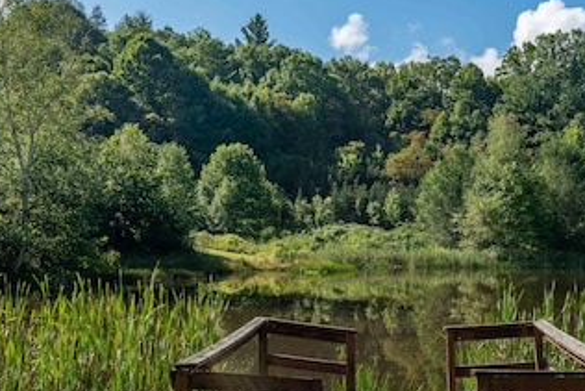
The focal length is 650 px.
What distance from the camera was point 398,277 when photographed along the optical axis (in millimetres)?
32153

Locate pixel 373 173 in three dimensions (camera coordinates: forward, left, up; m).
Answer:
(69.66, -8.73, 2.29)

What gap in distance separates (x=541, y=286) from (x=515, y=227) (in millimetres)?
13134

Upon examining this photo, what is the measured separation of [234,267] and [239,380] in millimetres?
31662

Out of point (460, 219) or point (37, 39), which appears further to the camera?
point (460, 219)

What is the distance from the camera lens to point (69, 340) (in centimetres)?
489

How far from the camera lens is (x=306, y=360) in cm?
636

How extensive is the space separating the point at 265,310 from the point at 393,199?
1467 inches

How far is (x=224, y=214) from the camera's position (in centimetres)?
5088

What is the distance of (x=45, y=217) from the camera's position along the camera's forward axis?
22.3m

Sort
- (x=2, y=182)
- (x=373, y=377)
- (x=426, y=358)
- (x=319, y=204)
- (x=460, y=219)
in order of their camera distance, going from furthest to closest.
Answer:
(x=319, y=204) → (x=460, y=219) → (x=2, y=182) → (x=426, y=358) → (x=373, y=377)

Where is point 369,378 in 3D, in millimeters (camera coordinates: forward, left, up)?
(7129, -864, -2062)

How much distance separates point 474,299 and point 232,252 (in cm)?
2211

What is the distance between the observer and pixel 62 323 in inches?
197

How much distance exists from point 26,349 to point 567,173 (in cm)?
4083

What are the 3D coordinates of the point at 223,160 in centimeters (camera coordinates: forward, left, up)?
(5622, 551, 276)

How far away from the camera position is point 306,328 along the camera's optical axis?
5990mm

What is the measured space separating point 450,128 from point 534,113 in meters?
10.5

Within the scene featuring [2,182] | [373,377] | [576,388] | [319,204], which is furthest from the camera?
[319,204]

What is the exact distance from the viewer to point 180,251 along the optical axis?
35.7 metres

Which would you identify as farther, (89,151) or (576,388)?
(89,151)

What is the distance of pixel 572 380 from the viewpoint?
11.9ft
